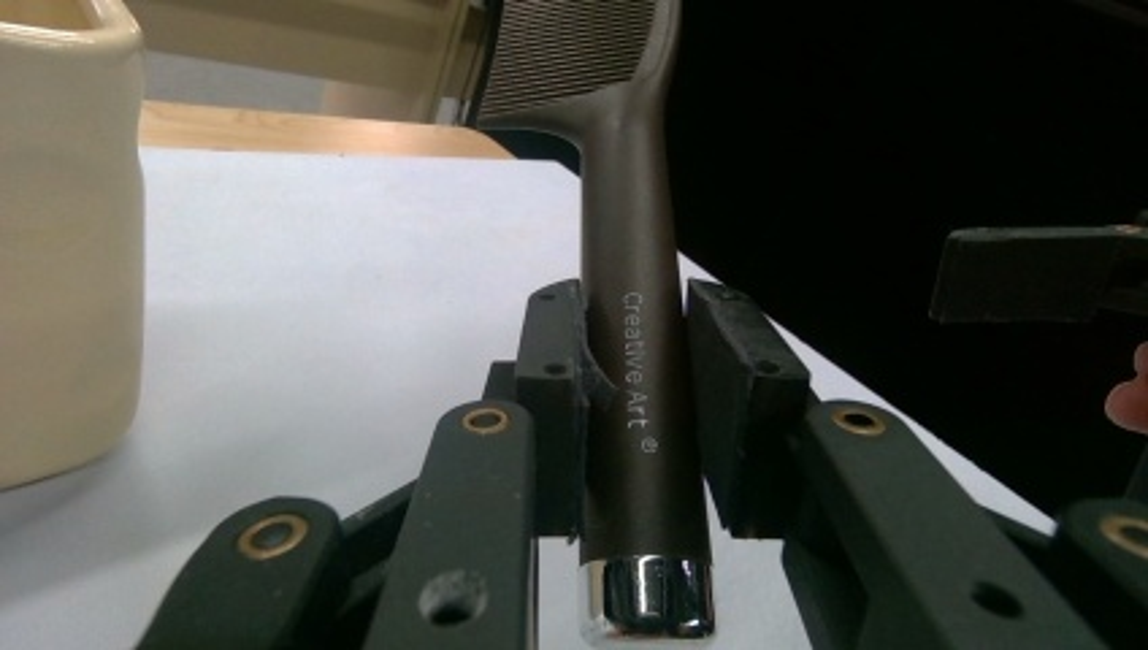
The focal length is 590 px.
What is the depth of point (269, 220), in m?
0.27
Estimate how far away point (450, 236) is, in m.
0.32
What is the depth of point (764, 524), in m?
0.08
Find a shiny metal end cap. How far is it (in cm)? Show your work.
Pixel: (648, 591)
Endpoints: (580, 601), (710, 601)
Size in pixels = 710 - 580 = 130 px
Physical size ≈ 1.7 cm
Distance from the camera = focal length * physical size / size in pixels = 590 * 1.7 / 130 = 7.7 cm
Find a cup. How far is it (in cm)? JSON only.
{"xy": [69, 39], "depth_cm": 9.4}
